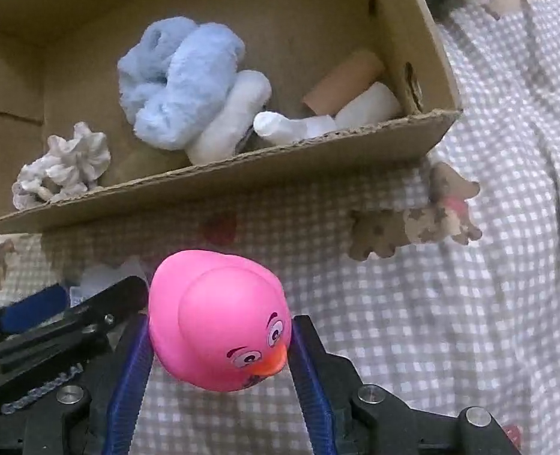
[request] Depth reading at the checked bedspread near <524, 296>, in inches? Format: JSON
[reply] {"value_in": 5}
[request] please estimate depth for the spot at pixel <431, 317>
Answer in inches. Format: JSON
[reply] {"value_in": 6}
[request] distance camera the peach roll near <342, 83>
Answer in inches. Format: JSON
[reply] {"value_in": 8}
